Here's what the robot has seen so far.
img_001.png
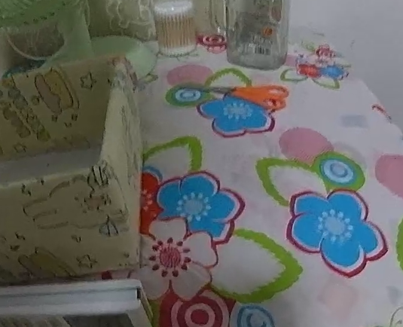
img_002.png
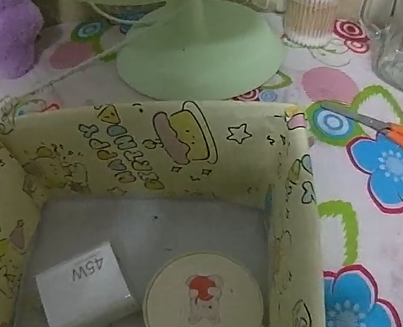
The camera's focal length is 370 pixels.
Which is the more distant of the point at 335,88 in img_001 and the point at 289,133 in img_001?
the point at 335,88 in img_001
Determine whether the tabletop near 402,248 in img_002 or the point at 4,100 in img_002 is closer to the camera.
the tabletop near 402,248 in img_002
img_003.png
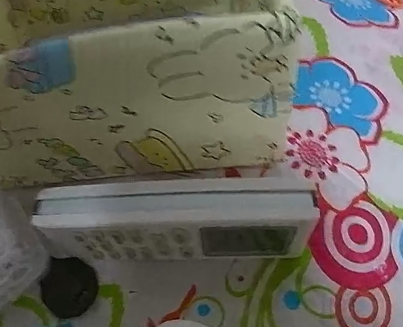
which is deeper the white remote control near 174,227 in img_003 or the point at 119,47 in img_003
the white remote control near 174,227 in img_003
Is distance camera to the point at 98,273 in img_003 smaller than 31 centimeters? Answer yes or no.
yes
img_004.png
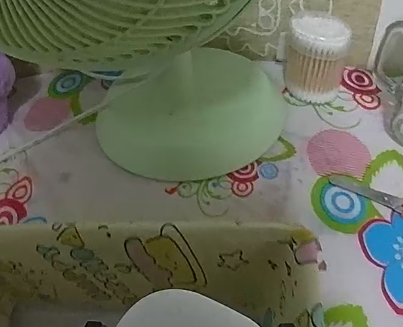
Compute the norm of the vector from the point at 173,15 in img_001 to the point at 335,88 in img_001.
roughly 23.0 centimeters
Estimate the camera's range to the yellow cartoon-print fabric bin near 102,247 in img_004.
roughly 15.8 centimeters
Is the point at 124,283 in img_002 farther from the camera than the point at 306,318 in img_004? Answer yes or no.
yes
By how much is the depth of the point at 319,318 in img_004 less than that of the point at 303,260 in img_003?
4.9 centimeters
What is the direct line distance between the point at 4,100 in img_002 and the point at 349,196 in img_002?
roughly 36.8 centimeters
